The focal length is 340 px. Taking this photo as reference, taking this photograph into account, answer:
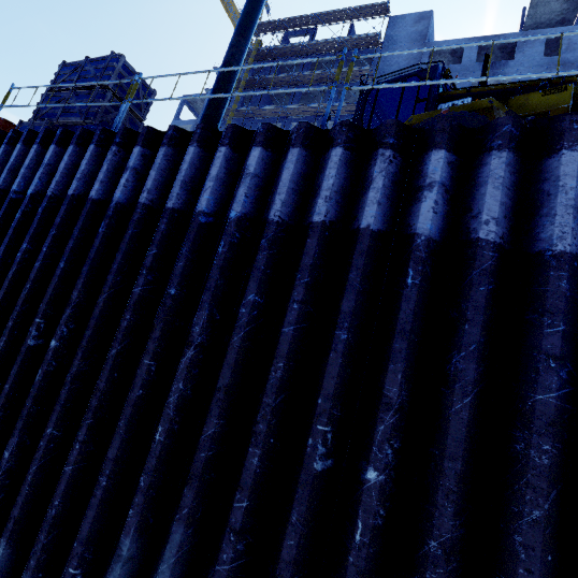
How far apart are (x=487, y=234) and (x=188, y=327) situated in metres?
3.06

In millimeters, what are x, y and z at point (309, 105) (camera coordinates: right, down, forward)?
(1971, -17647, 32038)

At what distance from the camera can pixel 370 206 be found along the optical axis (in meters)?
3.32

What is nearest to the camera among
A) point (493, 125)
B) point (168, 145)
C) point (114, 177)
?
point (493, 125)

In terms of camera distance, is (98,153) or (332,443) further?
(98,153)

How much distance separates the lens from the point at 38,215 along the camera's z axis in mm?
5149

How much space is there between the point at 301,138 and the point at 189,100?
46.4 m

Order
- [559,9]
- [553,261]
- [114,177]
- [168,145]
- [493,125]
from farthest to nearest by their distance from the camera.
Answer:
1. [559,9]
2. [114,177]
3. [168,145]
4. [493,125]
5. [553,261]

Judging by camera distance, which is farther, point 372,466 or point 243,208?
point 243,208

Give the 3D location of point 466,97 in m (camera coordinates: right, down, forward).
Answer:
(3.56, -3.86, 6.78)

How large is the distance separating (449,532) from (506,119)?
3368mm

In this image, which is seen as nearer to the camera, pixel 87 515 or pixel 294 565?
pixel 294 565

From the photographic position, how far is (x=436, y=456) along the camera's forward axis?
2.67m

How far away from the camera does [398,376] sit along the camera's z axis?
286 cm

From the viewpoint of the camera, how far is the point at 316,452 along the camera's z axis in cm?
292

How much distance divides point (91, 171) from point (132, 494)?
4445 mm

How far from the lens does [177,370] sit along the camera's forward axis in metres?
3.58

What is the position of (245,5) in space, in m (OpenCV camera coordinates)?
(-0.80, -5.17, 5.94)

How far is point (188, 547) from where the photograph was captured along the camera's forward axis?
3.14m

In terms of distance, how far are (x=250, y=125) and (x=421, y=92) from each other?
32.2 meters

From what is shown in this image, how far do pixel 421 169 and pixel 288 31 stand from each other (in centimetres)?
4537

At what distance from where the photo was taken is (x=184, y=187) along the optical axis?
4295 mm

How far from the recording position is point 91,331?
13.6ft
